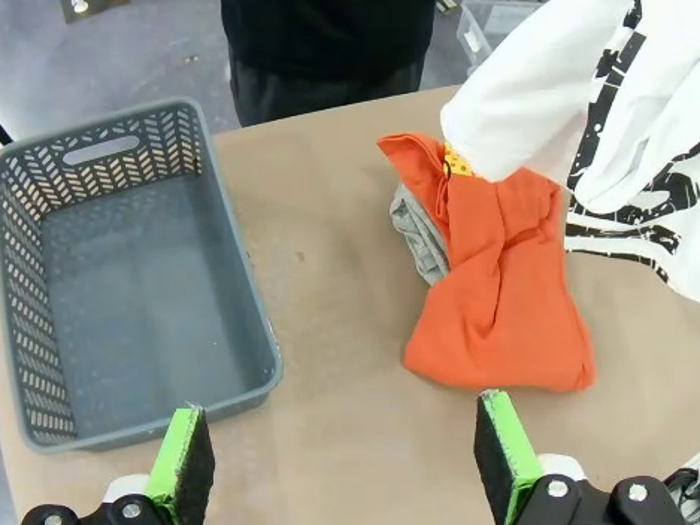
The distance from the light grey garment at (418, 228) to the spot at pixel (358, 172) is 5 inches.
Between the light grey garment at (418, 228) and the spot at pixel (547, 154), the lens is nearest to the spot at pixel (547, 154).
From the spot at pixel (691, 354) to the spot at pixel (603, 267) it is 7 inches.
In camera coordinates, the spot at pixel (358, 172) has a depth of 25 inches.
